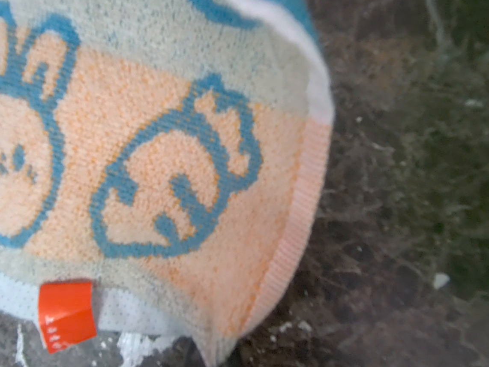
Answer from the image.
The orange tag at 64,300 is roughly 0.6 inches across.
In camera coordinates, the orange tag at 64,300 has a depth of 3.6 inches.
